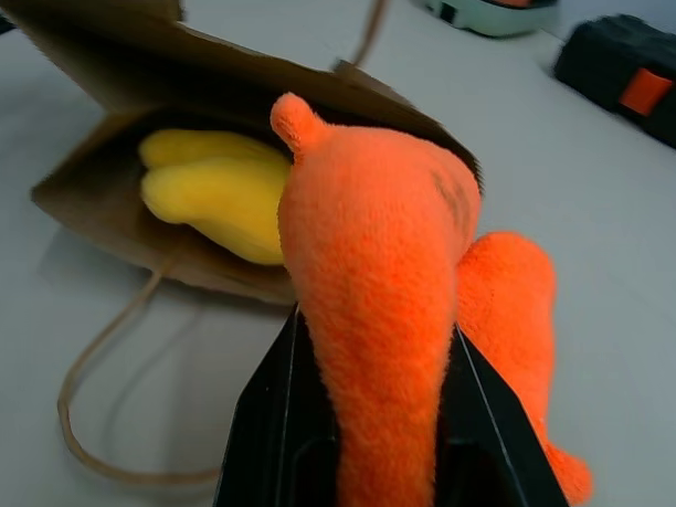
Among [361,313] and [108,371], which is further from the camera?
[108,371]

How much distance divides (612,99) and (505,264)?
49.0 cm

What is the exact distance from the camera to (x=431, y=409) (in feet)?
0.186

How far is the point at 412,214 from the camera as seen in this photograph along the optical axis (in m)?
0.060

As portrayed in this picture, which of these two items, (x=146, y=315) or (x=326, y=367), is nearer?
(x=326, y=367)

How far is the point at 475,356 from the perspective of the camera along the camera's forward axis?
0.068 meters

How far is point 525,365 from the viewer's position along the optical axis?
4.46 inches

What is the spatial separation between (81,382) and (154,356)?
0.030 meters

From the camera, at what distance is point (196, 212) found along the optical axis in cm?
19.5

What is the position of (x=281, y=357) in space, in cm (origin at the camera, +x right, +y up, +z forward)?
(-0.9, -1.6, 6.6)

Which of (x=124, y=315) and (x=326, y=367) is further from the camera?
(x=124, y=315)

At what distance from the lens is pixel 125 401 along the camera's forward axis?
179 millimetres

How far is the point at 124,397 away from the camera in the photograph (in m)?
0.180

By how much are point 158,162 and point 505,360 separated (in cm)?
17.9

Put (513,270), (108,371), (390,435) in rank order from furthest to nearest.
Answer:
1. (108,371)
2. (513,270)
3. (390,435)

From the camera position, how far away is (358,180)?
0.065 meters

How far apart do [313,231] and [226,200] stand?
0.475 ft

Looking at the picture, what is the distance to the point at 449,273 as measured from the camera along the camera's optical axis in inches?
2.50

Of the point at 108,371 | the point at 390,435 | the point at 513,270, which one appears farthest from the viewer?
the point at 108,371

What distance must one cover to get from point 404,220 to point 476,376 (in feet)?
0.084

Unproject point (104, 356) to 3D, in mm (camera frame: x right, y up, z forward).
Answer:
(-104, -46, 190)

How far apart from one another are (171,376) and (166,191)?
0.267ft

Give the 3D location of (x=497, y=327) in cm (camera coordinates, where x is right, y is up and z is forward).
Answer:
(4.2, -2.0, 11.6)
